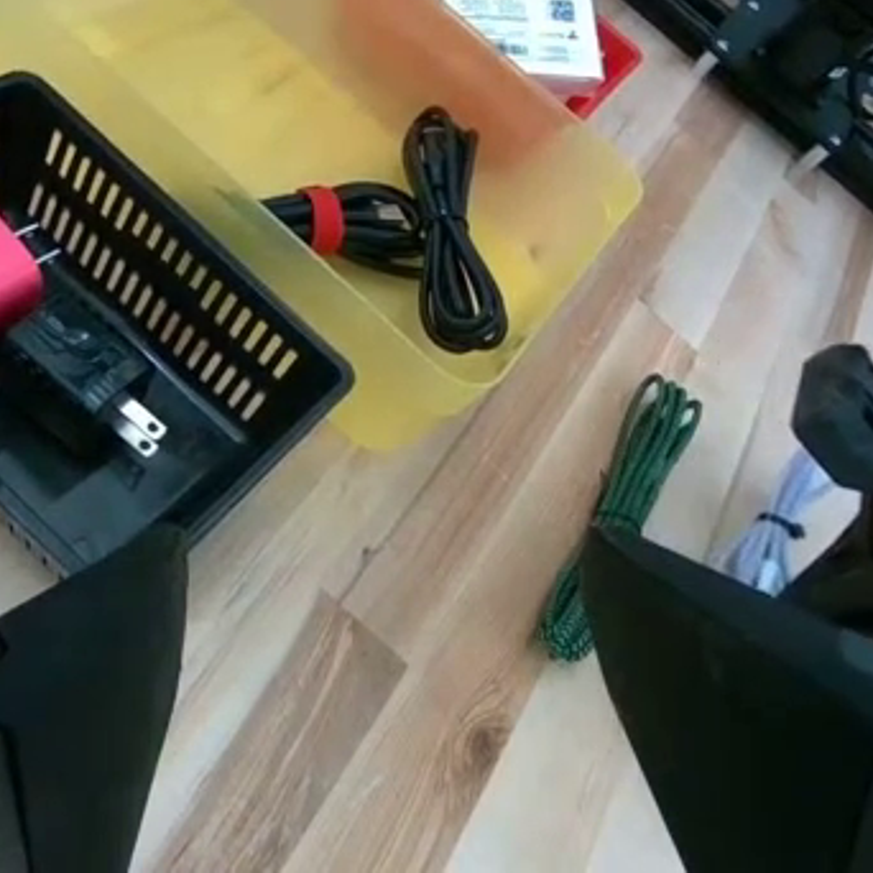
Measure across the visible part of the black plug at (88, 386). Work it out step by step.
Actual size ≈ 5.8 cm
Opposite edges: (23, 321), (154, 453)
Size in pixels = √((154 - 23)² + (453 - 321)²) = 186 px
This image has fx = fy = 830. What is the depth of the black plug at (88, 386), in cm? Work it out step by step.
Depth = focal length × actual size / size in pixels = 830 × 5.8 / 186 = 25.9 cm
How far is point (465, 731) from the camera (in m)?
0.285
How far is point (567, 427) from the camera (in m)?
0.377
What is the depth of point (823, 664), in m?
0.067
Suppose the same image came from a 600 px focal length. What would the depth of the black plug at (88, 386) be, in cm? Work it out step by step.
Depth = focal length × actual size / size in pixels = 600 × 5.8 / 186 = 18.7 cm
